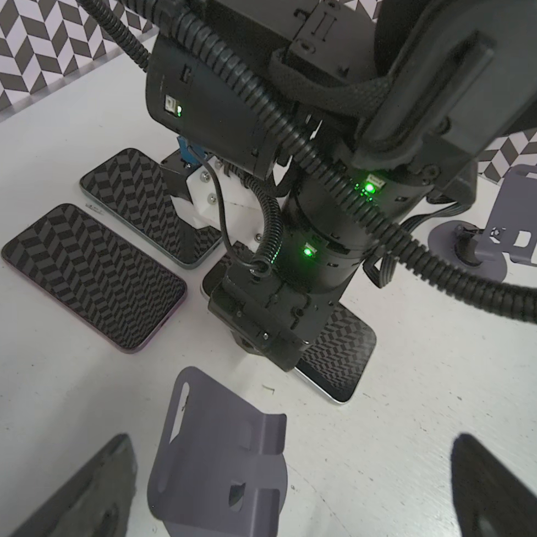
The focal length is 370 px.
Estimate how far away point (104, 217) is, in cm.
35.4
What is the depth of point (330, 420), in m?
0.283
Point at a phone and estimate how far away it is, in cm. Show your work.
Pixel: (111, 285)
Edge pixels: (32, 223), (163, 323)
Size in pixels = √((163 − 32)² + (323 − 223)²) = 165 px
Actual size ≈ 14.8 cm
Distance from the camera = focal length × actual size / size in pixels = 370 × 14.8 / 165 = 33.2 cm
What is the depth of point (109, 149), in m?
0.402
